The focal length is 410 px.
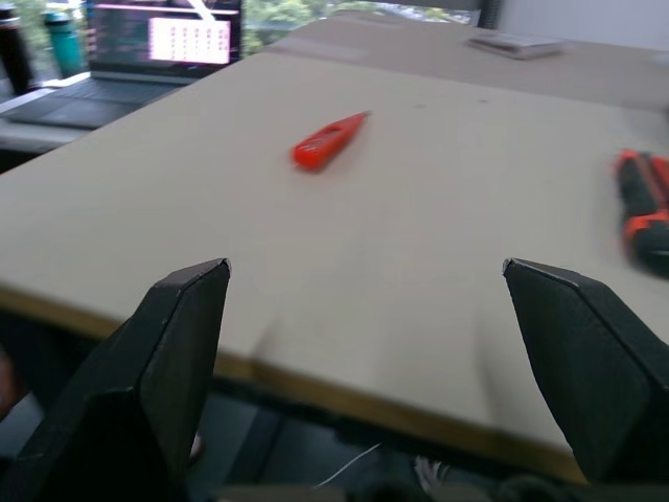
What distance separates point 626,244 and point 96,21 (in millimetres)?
962

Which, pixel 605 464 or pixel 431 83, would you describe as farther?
pixel 431 83

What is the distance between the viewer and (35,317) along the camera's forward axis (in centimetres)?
16.0

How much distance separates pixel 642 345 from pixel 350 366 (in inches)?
3.30

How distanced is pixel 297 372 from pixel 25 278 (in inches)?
4.50

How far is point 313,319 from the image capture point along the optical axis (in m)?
0.146

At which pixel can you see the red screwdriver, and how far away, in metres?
(329, 140), 0.251 metres

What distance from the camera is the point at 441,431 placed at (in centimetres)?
12.5

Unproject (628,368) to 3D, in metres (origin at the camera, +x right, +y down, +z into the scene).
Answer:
(0.044, 0.018, 0.062)

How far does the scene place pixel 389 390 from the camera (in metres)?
0.126

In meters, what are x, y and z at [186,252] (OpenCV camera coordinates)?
(-0.062, 0.000, 0.172)

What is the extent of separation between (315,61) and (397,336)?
0.384 metres

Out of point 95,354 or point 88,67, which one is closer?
point 95,354

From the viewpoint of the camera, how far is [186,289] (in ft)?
0.255

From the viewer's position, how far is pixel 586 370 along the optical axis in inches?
2.79

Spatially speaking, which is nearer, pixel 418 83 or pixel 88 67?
pixel 418 83

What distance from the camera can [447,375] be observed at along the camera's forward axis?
0.429 feet

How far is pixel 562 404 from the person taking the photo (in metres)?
0.078
